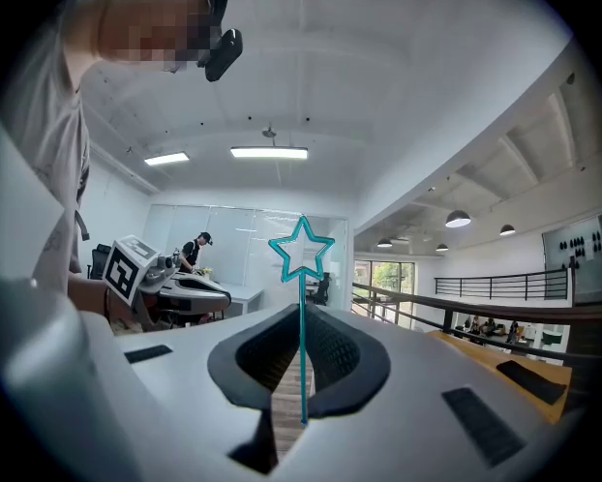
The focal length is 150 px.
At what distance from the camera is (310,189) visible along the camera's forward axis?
2.79m

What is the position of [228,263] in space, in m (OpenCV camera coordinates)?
(-1.359, 0.433, 2.596)

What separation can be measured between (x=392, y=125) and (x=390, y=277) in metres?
4.78

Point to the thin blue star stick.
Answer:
(301, 250)

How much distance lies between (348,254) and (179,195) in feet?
13.03

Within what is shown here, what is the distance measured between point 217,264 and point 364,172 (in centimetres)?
325.1

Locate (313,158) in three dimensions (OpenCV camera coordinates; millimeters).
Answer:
(234, -1637, 2643)

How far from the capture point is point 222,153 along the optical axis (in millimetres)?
2576

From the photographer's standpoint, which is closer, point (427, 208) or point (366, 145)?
point (366, 145)

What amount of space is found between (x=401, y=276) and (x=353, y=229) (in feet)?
12.17

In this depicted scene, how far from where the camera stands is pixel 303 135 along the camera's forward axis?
7.247ft

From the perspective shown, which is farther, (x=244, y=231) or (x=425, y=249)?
(x=425, y=249)

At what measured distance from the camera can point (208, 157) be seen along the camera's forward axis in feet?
8.71

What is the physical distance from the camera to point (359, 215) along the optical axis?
8.376 feet

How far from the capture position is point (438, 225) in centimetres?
381.4

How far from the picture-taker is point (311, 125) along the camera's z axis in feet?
6.62

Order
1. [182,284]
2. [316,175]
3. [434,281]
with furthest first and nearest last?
[434,281], [316,175], [182,284]

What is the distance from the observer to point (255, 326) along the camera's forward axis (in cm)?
6.8
